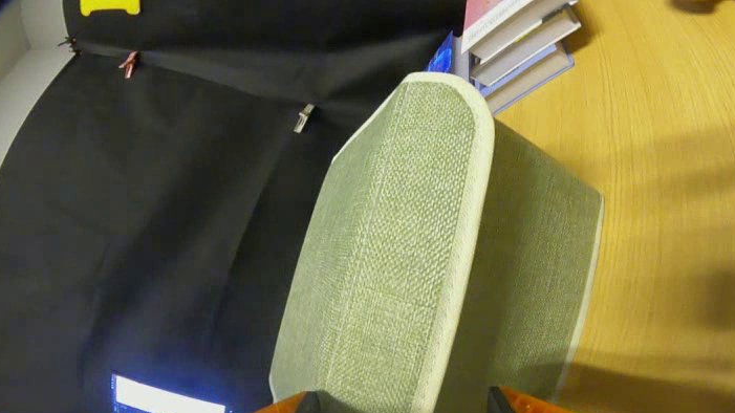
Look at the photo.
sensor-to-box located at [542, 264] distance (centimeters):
20
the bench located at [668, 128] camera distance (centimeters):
19
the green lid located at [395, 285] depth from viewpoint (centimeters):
14
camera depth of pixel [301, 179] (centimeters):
102
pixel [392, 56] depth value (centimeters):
87
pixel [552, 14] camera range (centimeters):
27
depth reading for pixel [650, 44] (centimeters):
21
